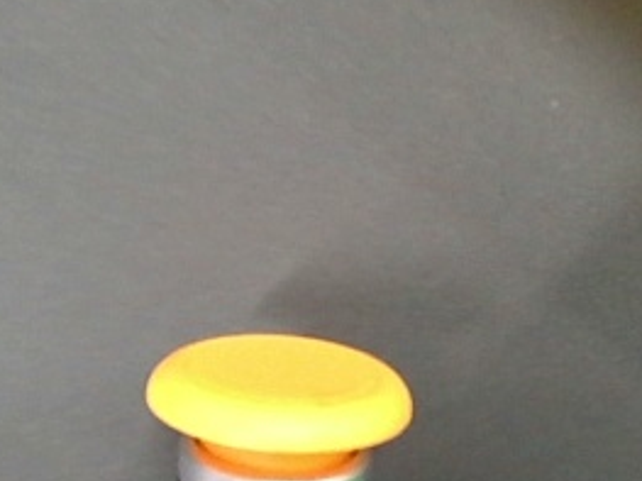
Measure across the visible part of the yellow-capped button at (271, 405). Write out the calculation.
Physical size: about 3.9 cm
Opposite edges: (150, 405), (411, 405)
Apparent size = 411 - 150 = 261 px
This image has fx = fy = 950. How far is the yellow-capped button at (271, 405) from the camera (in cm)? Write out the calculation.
Depth = focal length * physical size / apparent size = 950 * 3.9 / 261 = 14.2 cm
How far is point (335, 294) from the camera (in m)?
0.174
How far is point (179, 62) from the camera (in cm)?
16.3
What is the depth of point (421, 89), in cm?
16.6
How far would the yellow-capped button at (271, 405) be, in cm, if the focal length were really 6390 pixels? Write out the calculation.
Depth = focal length * physical size / apparent size = 6390 * 3.9 / 261 = 95.5 cm
